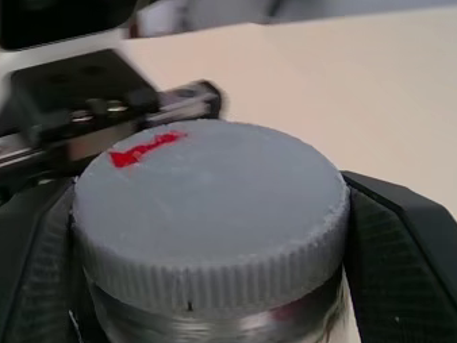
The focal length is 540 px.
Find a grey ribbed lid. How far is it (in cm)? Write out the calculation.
Location: (206, 219)
Edges: (75, 218), (346, 218)
Span in the image = 346 - 75 = 271 px
Real span ~ 4.4 cm
Distance = focal length * real span / span in the image = 540 * 4.4 / 271 = 8.8 cm
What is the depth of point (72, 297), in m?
0.089
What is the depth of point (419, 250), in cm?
6.9
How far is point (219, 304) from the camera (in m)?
0.079
